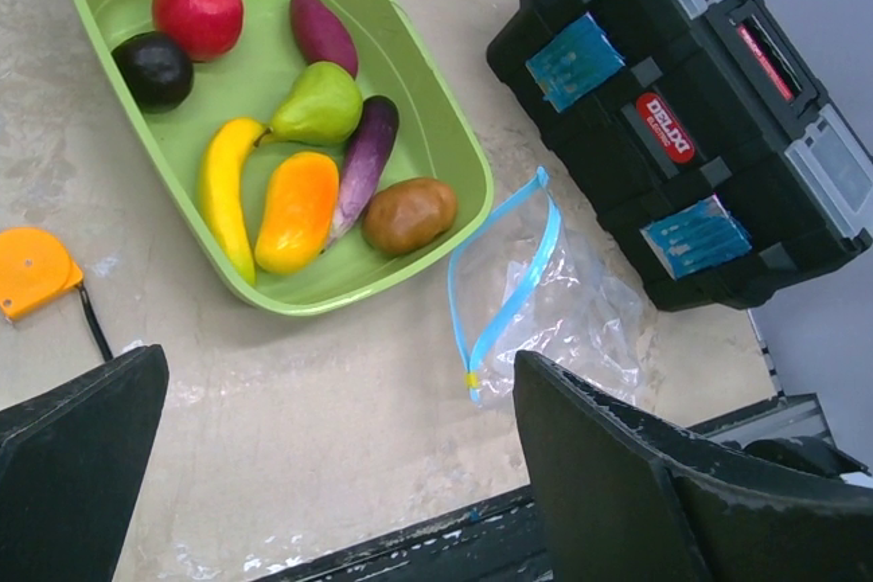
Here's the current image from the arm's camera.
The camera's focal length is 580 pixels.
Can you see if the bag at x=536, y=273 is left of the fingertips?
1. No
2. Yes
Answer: 1
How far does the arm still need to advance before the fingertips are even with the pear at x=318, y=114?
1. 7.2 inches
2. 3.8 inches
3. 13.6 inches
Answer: 3
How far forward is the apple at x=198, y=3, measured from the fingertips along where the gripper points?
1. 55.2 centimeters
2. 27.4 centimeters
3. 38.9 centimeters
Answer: 3
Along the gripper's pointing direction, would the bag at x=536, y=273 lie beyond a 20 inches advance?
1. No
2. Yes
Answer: 1
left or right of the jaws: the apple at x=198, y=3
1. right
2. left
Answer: 2
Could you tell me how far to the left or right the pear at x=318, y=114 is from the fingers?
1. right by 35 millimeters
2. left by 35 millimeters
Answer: 2
